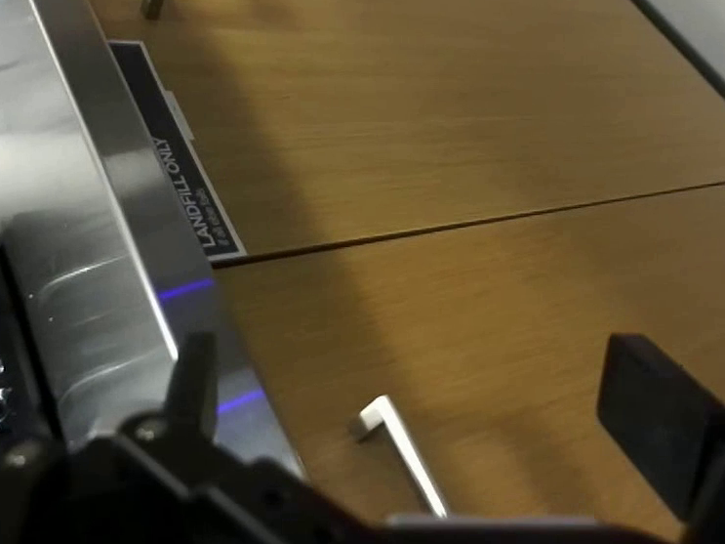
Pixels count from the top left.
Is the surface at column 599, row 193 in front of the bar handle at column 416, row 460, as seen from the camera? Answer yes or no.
no
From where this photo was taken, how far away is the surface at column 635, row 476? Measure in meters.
about 0.454 meters
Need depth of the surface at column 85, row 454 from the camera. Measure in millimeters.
about 112 millimeters
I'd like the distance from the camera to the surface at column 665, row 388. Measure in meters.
about 0.142 meters
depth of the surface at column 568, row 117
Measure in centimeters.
about 72.3 centimeters
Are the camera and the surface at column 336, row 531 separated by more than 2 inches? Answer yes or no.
yes
